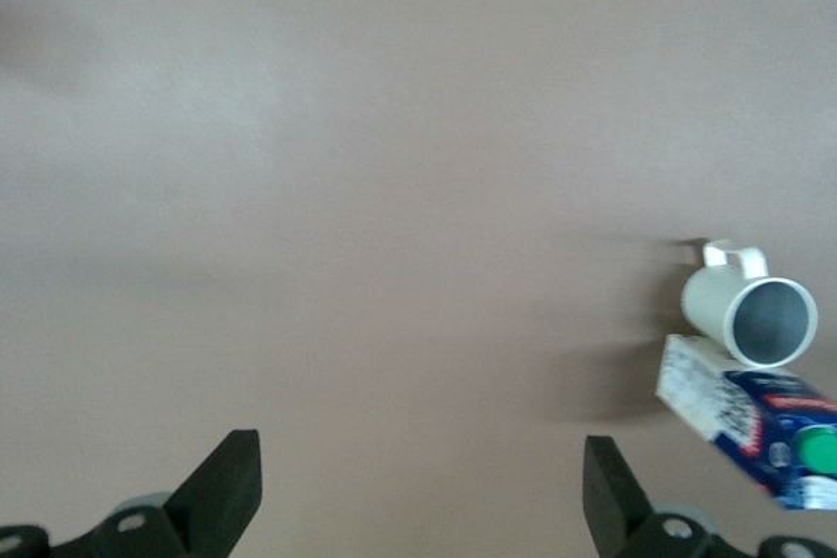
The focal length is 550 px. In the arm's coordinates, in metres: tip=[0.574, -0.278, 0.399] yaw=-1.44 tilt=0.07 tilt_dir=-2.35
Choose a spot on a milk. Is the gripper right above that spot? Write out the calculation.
Milk: at (772, 429)
Spot straight below the gripper: (431, 264)
Offset right in the image ≈ 0.263 m
Offset up in the image ≈ -0.113 m
Image right, in the arm's axes = (cos(yaw), sin(yaw)) = (cos(-1.44), sin(-1.44)) = (0.130, -0.991)
Image up, in the arm's axes = (-sin(yaw), cos(yaw)) = (0.991, 0.130)
Move = offset right × image right + offset up × image up = 0.263 × (0.130, -0.991) + (-0.113) × (0.991, 0.130) = (-0.078, -0.275) m
Target = tip + move = (0.574, -0.278) + (-0.078, -0.275) = (0.496, -0.553) m
Distance to move = √((-0.078)² + (-0.275)²) = 0.286 m
Lined up (within 0.02 m)? 0.286 ≥ 0.02, so no
